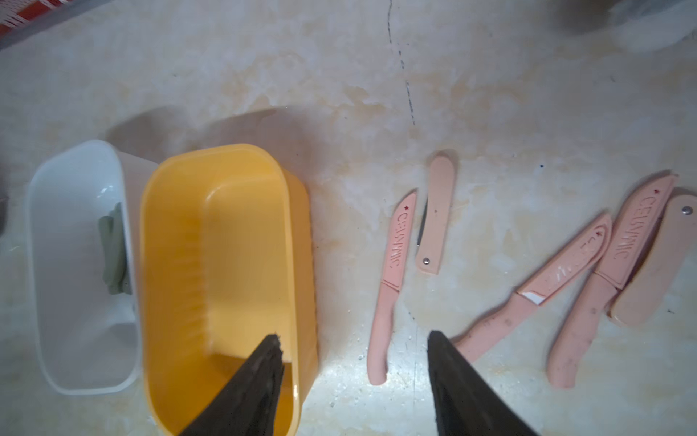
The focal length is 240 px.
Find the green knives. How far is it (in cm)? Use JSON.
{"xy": [113, 249], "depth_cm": 32.7}
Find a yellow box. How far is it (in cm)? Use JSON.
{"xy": [234, 245], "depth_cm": 28.8}
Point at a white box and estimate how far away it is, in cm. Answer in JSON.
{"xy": [74, 302], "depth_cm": 31.0}
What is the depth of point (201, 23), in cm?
31.8
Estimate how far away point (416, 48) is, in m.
0.24
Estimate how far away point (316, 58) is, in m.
0.27
